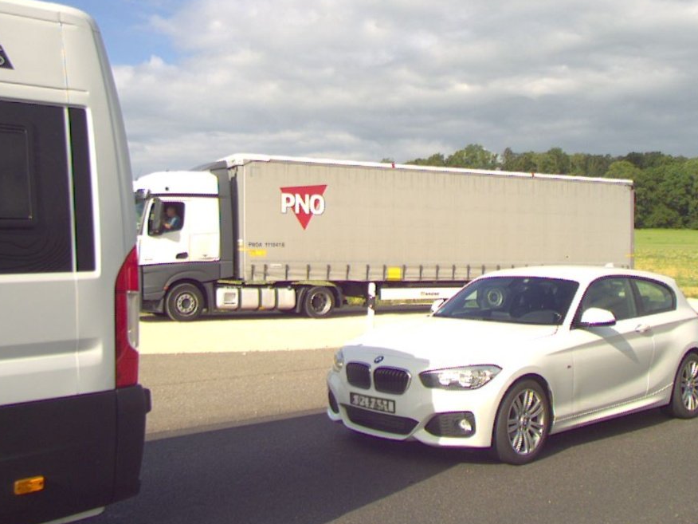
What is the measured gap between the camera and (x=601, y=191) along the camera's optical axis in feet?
83.4

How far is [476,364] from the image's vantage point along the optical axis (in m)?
5.64

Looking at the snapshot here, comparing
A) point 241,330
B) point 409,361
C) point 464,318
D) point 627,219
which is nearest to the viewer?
point 409,361

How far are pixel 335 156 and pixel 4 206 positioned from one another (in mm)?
18411

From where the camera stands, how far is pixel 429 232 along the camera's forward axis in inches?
884

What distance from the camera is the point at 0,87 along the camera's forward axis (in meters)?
3.05

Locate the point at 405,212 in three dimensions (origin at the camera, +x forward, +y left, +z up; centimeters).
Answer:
(2211, -157, 133)

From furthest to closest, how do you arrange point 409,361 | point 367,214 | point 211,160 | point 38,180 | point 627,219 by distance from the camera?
point 627,219 → point 367,214 → point 211,160 → point 409,361 → point 38,180

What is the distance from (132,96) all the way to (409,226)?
1891 cm

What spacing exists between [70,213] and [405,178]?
1927cm

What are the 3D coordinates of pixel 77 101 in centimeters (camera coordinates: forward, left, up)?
(325, 113, 64)

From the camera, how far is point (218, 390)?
8.76m

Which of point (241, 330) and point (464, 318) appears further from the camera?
point (241, 330)

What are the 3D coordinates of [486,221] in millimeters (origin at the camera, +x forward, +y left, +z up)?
(23378, -4023, 1157)

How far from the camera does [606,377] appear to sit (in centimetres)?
657

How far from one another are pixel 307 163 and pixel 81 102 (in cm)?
1756

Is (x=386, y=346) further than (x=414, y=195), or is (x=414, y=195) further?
(x=414, y=195)

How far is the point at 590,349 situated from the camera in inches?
253

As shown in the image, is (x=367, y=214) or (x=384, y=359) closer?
(x=384, y=359)

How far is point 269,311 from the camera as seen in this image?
22539 millimetres

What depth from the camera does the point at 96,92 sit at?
331 cm

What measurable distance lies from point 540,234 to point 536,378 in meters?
18.7

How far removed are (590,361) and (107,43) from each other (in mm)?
4518
